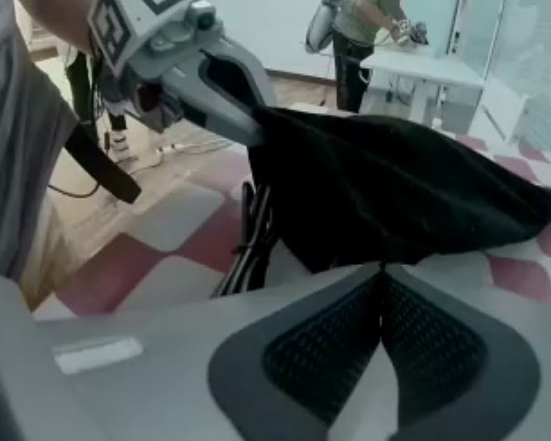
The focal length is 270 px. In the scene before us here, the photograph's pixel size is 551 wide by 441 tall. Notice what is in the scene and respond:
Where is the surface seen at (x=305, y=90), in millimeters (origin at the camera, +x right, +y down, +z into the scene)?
(278, -1518, 3019)

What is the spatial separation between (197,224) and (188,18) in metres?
0.189

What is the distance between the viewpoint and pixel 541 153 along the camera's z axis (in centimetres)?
35.0

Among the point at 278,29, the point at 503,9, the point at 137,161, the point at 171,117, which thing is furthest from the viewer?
the point at 278,29

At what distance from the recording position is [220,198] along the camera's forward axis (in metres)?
0.318

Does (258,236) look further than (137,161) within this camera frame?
No

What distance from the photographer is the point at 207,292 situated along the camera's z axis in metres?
0.229

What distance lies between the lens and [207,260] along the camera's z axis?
0.254m

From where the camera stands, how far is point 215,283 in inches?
9.28

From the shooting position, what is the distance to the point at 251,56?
0.250 metres

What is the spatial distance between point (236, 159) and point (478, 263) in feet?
1.049

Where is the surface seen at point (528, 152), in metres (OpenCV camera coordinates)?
(0.481, -0.104, 0.360)

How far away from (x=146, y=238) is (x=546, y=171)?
57.8 centimetres

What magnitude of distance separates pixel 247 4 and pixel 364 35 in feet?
8.113

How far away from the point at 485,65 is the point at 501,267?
1276 mm

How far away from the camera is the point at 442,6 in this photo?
6.054 feet

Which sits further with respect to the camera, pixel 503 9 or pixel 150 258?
pixel 503 9

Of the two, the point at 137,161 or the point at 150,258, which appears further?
the point at 137,161

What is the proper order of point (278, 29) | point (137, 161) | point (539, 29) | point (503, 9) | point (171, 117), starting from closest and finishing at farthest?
point (171, 117) → point (539, 29) → point (503, 9) → point (137, 161) → point (278, 29)

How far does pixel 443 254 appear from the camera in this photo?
226 millimetres

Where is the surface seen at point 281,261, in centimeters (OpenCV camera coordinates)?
(0.5, 3.5, 24.8)

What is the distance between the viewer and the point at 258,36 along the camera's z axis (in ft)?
10.203

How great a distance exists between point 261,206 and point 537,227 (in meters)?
0.290
